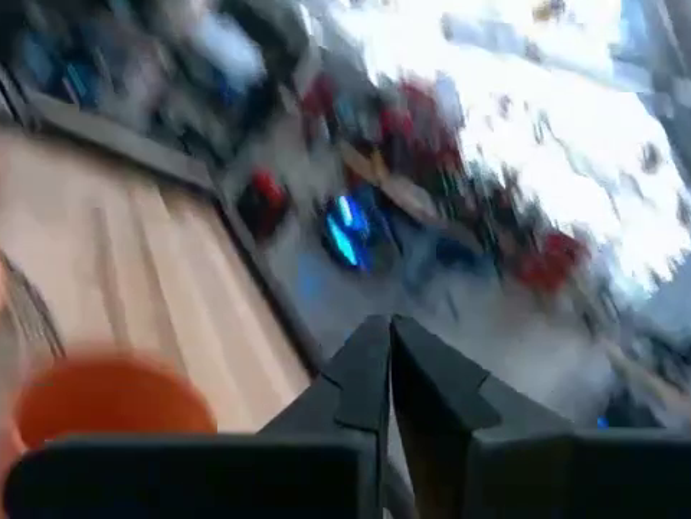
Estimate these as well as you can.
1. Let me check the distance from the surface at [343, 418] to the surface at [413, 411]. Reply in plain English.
In the real scene, the surface at [343, 418] and the surface at [413, 411] are separated by 24 mm, point to point.
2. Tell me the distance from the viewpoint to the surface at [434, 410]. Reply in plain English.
The camera sees the surface at [434, 410] at a depth of 69 mm.
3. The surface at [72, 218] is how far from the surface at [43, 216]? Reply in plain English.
The distance separating the surface at [43, 216] and the surface at [72, 218] is roughly 26 mm.
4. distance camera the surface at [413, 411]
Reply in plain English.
The surface at [413, 411] is at a depth of 80 mm.
